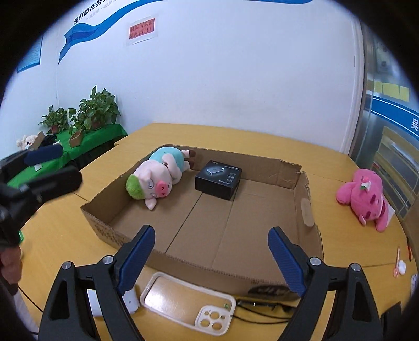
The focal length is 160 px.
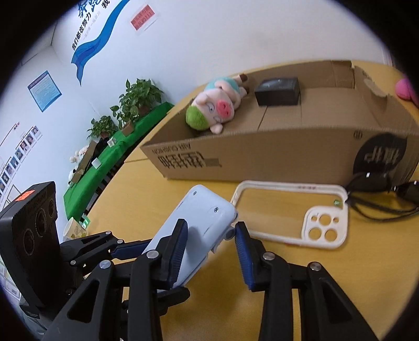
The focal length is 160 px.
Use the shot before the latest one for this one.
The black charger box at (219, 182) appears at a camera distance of 39.9 cm.
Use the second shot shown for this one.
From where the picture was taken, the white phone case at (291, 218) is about 16.6 cm away.
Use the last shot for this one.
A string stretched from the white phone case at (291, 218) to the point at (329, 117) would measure 21.7 cm.
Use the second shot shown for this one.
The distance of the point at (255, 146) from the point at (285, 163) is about 3.9 cm.
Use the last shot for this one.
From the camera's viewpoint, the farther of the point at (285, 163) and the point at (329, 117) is the point at (329, 117).
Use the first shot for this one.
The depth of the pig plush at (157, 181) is 36.0 cm.
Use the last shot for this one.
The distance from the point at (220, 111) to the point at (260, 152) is 20.2 cm.
